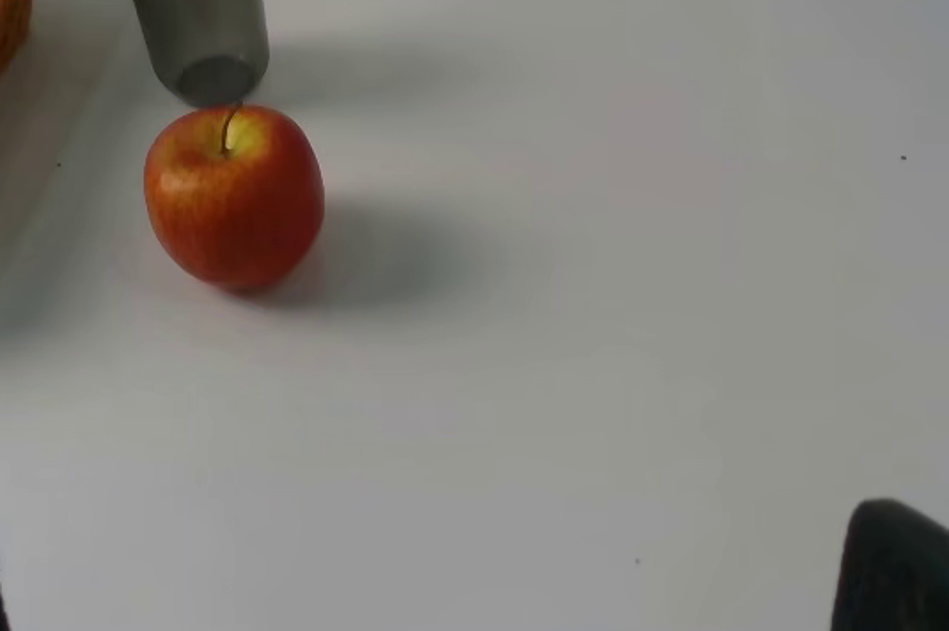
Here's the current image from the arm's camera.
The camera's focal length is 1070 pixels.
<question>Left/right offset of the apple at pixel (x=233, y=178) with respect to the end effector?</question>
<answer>Roughly 6.3 centimetres left for the apple at pixel (x=233, y=178).</answer>
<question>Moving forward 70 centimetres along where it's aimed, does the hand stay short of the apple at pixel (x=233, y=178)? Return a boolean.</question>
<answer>False</answer>
